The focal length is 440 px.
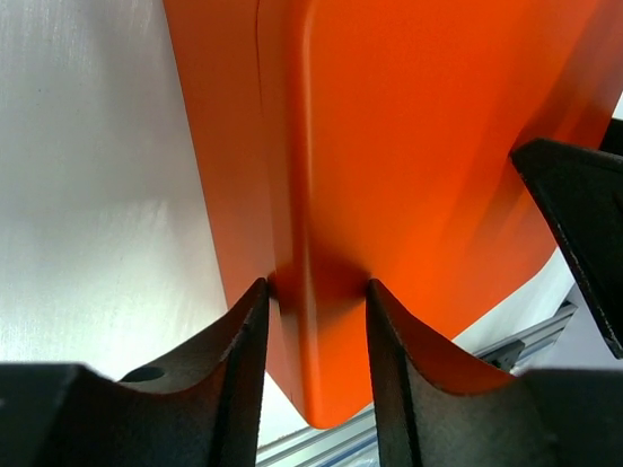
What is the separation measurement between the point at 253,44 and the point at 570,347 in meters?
0.819

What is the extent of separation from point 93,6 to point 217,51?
0.036m

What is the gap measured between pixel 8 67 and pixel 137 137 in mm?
35

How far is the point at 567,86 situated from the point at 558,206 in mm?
43

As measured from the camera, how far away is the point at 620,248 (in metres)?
0.146

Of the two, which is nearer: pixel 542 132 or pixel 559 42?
pixel 559 42

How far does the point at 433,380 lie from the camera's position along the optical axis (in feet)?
0.221

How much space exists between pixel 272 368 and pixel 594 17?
16.4cm

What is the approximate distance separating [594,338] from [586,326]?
0.022 m

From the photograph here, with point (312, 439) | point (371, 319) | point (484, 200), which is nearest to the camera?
point (371, 319)

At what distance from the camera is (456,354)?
0.278 ft

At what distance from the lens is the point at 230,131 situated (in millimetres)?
115

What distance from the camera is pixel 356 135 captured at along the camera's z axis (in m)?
0.100

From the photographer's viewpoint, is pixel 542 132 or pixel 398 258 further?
pixel 542 132

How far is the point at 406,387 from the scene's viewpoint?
0.078 metres

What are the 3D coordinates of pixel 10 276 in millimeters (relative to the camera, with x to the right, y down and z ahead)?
(-89, 13, 133)

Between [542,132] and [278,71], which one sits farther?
[542,132]

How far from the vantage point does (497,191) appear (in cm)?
16.1

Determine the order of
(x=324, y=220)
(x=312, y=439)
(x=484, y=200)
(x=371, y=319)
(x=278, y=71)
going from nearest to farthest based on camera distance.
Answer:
(x=278, y=71), (x=324, y=220), (x=371, y=319), (x=484, y=200), (x=312, y=439)

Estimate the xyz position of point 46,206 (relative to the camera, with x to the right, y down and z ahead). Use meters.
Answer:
(-0.076, -0.008, 0.129)

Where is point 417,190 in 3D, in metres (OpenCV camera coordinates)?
(0.030, -0.013, 0.127)

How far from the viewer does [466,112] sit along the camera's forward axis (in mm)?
122

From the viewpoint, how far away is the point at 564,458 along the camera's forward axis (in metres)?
0.034
